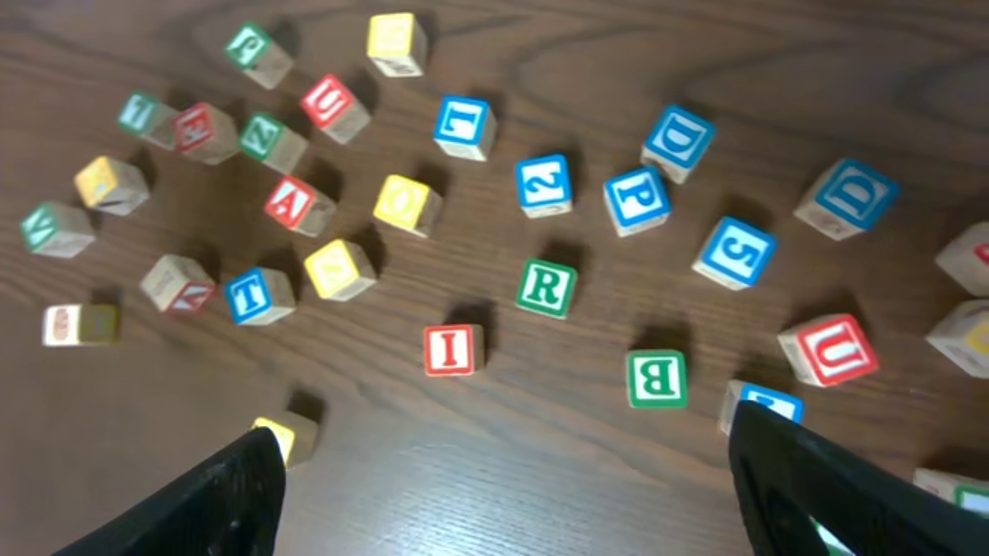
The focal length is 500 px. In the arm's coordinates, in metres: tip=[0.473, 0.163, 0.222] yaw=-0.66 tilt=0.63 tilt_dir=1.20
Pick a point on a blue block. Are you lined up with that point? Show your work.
Blue block: pixel (249, 294)
Spot straight below the gripper: (565, 393)
Gap right in the image: about -0.207 m
Gap up in the image: about 0.062 m
Image right, in the arm's axes = (cos(yaw), sin(yaw)) = (cos(-0.66), sin(-0.66)) = (0.790, -0.613)
Image up, in the arm's axes = (-sin(yaw), cos(yaw)) = (0.613, 0.790)
Move = gap right * image right + gap up * image up = -0.207 * (0.790, -0.613) + 0.062 * (0.613, 0.790) = (-0.126, 0.176) m
Target = tip + move = (0.473, 0.163) + (-0.126, 0.176) = (0.347, 0.339) m
Distance to move = sqrt((-0.126)^2 + 0.176^2) = 0.216 m
Lined up (within 0.02 m)? 0.216 >= 0.02, so no
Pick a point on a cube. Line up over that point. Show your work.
Cube: pixel (674, 147)
Spot straight below the gripper: (565, 393)
Gap right in the image: about 0.067 m
Gap up in the image: about 0.141 m
Image right, in the arm's axes = (cos(yaw), sin(yaw)) = (cos(-0.66), sin(-0.66)) = (0.790, -0.613)
Image up, in the arm's axes = (-sin(yaw), cos(yaw)) = (0.613, 0.790)
Move = gap right * image right + gap up * image up = 0.067 * (0.790, -0.613) + 0.141 * (0.613, 0.790) = (0.139, 0.070) m
Target = tip + move = (0.473, 0.163) + (0.139, 0.070) = (0.612, 0.233) m
Distance to move = sqrt(0.139^2 + 0.070^2) = 0.156 m
Lined up already (within 0.02 m)? 0.156 >= 0.02, so no
